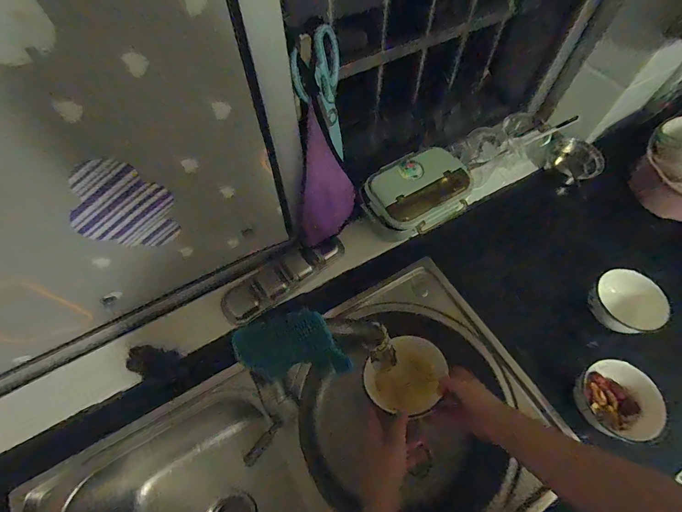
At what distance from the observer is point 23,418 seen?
1.938 feet

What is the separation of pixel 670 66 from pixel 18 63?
1151 mm

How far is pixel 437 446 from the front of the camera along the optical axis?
49.8 centimetres

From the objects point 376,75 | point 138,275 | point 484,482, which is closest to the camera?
point 484,482

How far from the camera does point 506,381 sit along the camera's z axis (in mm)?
585

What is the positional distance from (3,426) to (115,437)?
6.67 inches

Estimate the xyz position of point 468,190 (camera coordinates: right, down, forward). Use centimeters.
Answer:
(26.2, -13.5, 69.1)

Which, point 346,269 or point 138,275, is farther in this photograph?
point 346,269

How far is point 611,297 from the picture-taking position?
2.130ft

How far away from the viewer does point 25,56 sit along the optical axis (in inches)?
10.99

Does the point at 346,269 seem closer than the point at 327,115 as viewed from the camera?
No

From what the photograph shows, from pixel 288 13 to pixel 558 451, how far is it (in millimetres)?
576

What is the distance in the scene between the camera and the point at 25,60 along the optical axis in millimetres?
281

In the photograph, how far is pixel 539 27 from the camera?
765 millimetres

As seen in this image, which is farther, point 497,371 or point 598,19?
point 598,19

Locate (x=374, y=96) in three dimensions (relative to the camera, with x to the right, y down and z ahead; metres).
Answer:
(0.072, -0.341, 0.720)

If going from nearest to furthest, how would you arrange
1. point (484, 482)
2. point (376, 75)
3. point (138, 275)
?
point (484, 482) < point (138, 275) < point (376, 75)

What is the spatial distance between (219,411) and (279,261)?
41.7 cm

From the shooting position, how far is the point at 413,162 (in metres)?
0.71

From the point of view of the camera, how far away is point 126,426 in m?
0.65

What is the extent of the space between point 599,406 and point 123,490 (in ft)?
2.73

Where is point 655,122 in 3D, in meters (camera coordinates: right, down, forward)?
(0.816, -0.346, 0.872)

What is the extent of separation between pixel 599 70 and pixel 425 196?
49.6 centimetres
